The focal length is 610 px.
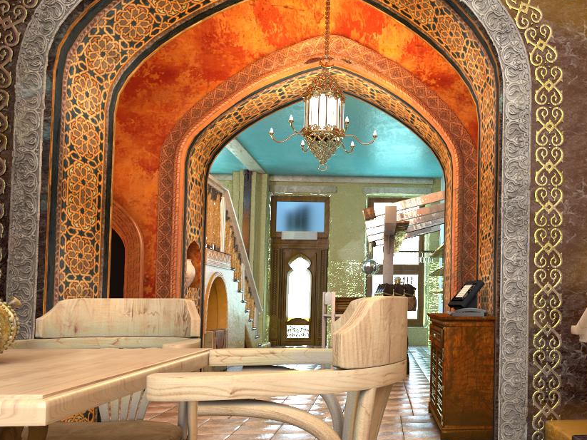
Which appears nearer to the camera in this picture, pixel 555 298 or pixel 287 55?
pixel 555 298

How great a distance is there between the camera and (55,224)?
18.0 feet

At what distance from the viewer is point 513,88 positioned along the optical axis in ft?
16.0

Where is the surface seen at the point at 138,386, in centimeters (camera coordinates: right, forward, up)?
(-33, 145, -38)

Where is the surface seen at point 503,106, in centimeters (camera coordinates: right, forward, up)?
(169, 487, 95)

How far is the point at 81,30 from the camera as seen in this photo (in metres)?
5.67

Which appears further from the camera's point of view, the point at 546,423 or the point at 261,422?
the point at 261,422

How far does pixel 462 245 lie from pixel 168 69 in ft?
14.9

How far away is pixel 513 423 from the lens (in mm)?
4518

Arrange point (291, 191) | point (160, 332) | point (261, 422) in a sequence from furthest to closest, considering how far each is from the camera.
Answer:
point (291, 191), point (261, 422), point (160, 332)

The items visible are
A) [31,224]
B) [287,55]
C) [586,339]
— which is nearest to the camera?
[586,339]

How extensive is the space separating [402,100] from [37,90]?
4637mm

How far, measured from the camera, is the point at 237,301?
11.7 meters

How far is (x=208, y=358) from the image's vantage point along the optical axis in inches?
78.6

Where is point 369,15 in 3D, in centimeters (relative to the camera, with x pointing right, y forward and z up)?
(96, 823, 267)

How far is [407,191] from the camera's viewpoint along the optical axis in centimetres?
1590

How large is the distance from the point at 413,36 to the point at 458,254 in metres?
3.00

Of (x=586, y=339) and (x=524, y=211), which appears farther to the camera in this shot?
(x=524, y=211)

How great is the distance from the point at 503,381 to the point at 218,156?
36.1 feet

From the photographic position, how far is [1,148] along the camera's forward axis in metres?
5.46

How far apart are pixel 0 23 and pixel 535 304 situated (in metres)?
4.83

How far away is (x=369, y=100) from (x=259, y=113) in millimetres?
1620

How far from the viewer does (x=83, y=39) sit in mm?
5748
